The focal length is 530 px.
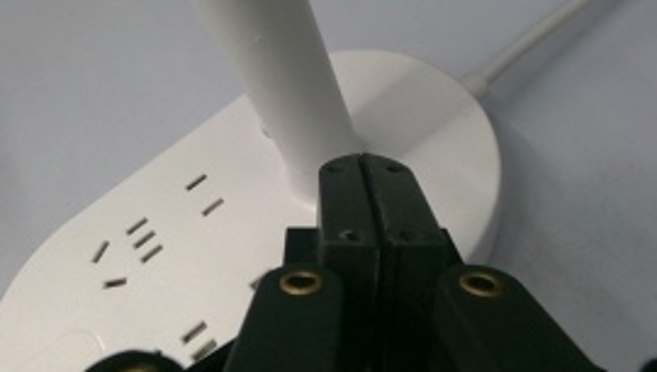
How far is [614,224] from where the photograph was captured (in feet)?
0.56

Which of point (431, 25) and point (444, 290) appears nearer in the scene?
point (444, 290)

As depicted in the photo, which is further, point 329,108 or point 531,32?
point 531,32

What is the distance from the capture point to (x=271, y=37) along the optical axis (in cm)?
10.5

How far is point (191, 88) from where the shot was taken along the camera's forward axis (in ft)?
0.80

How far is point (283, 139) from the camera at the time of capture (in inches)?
5.42

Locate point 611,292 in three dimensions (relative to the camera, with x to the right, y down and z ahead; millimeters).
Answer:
(84, 32, 161)

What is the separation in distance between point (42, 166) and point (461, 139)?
19.4 cm

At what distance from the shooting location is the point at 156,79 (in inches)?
9.97

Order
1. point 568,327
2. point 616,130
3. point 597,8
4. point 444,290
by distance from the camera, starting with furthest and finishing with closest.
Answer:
point 597,8 → point 616,130 → point 568,327 → point 444,290

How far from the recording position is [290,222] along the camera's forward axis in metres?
0.16

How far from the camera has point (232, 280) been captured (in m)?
0.16

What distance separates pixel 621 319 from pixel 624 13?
121mm

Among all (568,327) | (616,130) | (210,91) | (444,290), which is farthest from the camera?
(210,91)

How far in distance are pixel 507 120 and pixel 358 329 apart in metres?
0.14

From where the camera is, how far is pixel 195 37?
0.856ft

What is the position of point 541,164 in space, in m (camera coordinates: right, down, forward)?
(0.074, -0.008, 0.186)

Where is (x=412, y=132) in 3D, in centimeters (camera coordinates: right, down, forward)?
(2.6, -1.7, 16.8)

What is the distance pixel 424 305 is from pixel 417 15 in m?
0.18

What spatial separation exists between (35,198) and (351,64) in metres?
0.16

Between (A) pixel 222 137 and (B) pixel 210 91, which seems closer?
(A) pixel 222 137

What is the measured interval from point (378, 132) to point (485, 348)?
116mm

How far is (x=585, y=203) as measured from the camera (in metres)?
0.18
